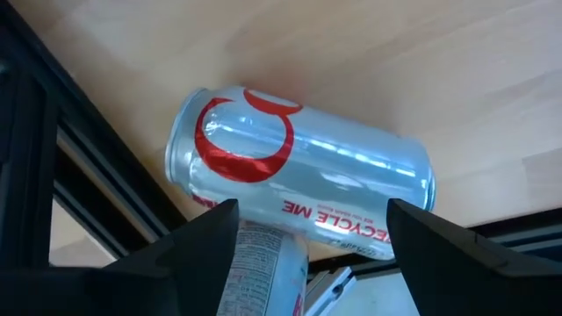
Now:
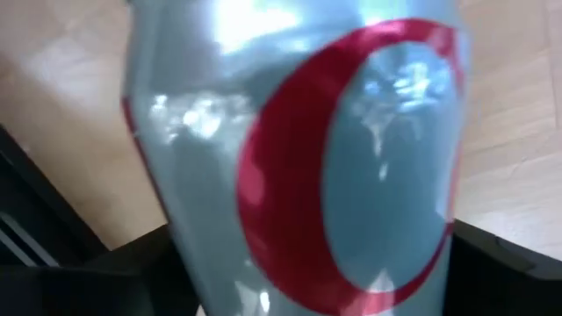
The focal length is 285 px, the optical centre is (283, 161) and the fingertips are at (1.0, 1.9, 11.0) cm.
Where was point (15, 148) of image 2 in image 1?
[65, 75]
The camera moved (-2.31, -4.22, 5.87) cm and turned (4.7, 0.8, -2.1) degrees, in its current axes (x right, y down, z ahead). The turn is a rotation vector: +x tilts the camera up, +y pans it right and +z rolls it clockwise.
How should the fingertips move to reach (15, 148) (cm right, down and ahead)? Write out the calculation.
Same point in image 1: (65, 75)
Lens distortion: small
With the camera's turn undone = (65, 75) rotated by (-4.7, -0.8, 2.1) degrees = (66, 91)
Parallax in y = 91 − 148 = -57 px
Pixels from centre = 91 − 161 = -70 px
Depth = (focal length × move down − pixels from centre × move ahead) ÷ parallax = (285 × (-4.22) − (-70) × 5.87) ÷ (-57) = (-1202.7 − (-410.9)) ÷ (-57) = -791.8 ÷ (-57) = 13.9 cm
Right of the camera ≈ -13.3 cm
Down from the camera ≈ -0.6 cm
From the fingertips = (right, down, depth) − fingertips = (-13.3, -0.6, 13.9) − (1.0, 1.9, 11.0) = (-14.3, -2.5, 2.9) cm
Between the fingers? no
